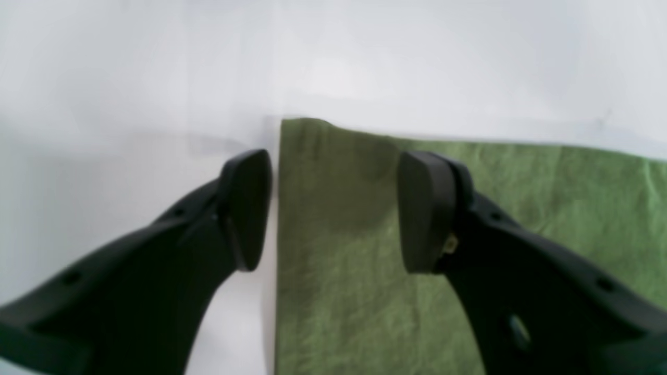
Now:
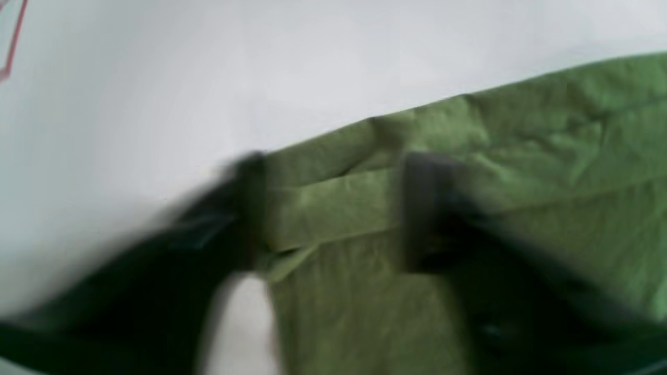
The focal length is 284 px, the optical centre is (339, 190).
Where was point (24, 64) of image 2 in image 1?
out of view
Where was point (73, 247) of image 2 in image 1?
out of view
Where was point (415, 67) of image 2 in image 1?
out of view
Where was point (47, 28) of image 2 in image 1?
out of view
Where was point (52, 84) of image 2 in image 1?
out of view
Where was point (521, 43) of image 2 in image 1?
out of view
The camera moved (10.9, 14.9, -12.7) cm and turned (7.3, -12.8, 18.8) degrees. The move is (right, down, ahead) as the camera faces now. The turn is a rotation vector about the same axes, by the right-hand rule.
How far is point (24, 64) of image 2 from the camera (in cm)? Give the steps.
In image 1: out of view, so can't triangulate
Depth ≈ 29.2 cm
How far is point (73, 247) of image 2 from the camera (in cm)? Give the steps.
In image 1: out of view, so can't triangulate
Depth ≈ 23.9 cm
